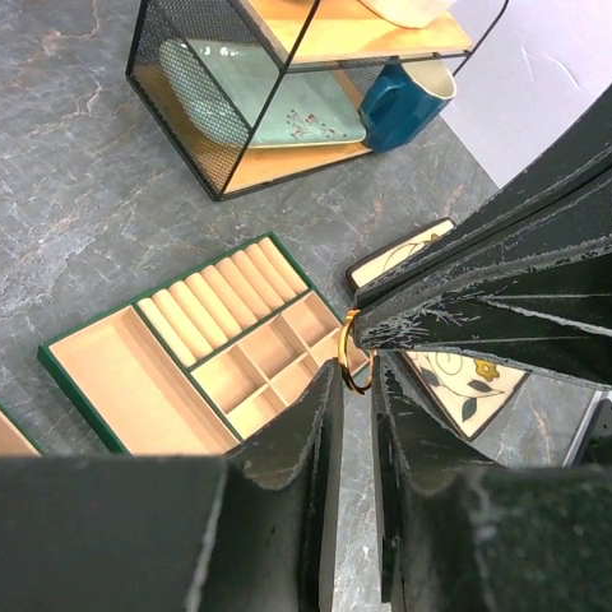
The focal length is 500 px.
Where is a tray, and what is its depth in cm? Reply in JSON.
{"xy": [185, 369], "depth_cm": 36.5}
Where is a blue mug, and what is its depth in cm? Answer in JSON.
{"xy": [409, 92], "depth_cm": 53.3}
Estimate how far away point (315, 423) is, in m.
0.097
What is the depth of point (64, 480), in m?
0.034
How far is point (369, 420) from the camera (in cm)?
45.8
